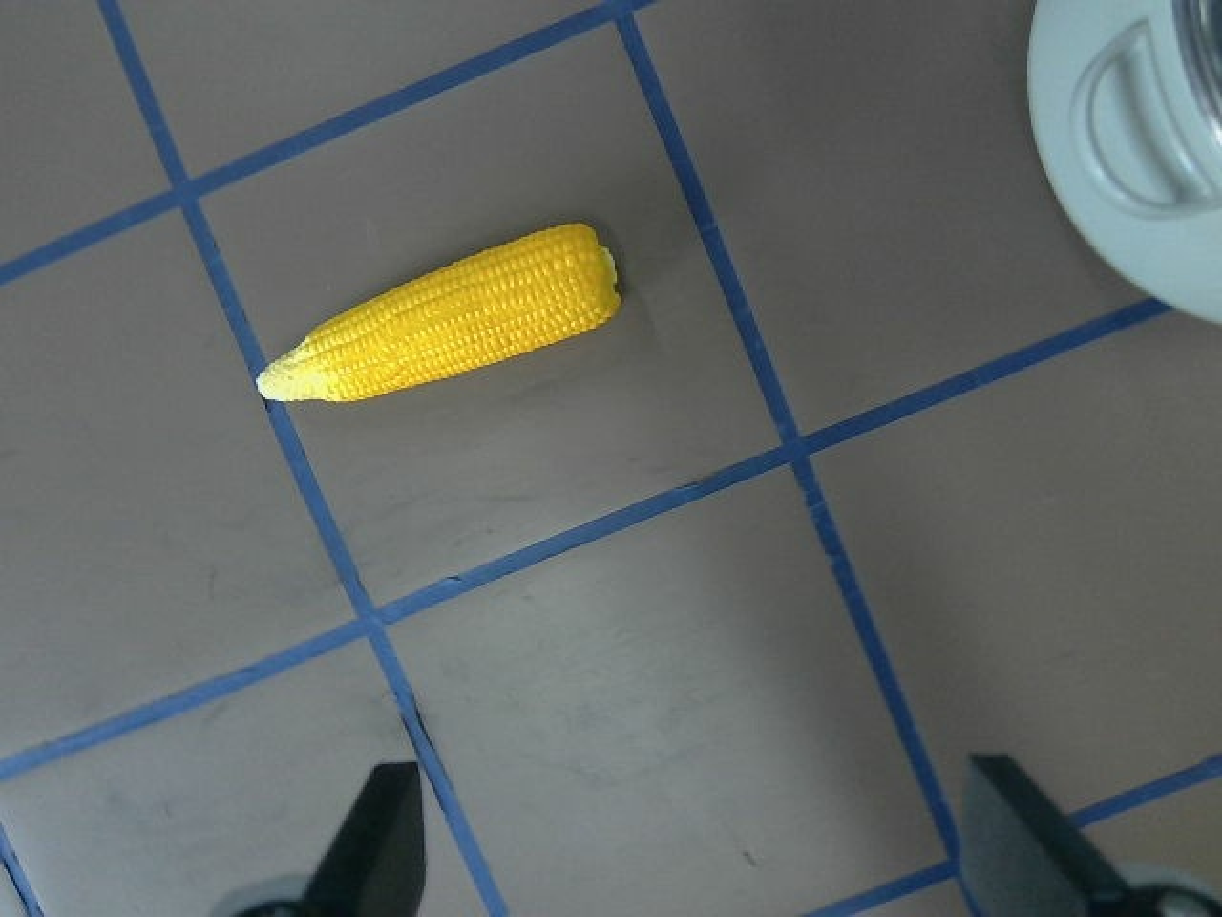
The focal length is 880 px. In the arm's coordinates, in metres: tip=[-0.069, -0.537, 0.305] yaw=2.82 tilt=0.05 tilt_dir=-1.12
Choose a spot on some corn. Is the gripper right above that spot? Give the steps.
Corn: at (449, 319)
Spot straight below the gripper: (661, 532)
Gap right in the picture ≈ -0.099 m
Gap up in the picture ≈ 0.107 m
Picture right, in the arm's axes = (cos(yaw), sin(yaw)) = (cos(2.82), sin(2.82)) = (-0.949, 0.316)
Picture up, in the arm's axes = (-sin(yaw), cos(yaw)) = (-0.316, -0.949)
Move = gap right × picture right + gap up × picture up = -0.099 × (-0.949, 0.316) + 0.107 × (-0.316, -0.949) = (0.060, -0.133) m
New position = tip + move = (-0.069, -0.537) + (0.060, -0.133) = (-0.009, -0.670) m
Distance to move = √(0.060² + (-0.133)²) = 0.146 m
Lined up (within 0.02 m)? 0.146 ≥ 0.02, so no
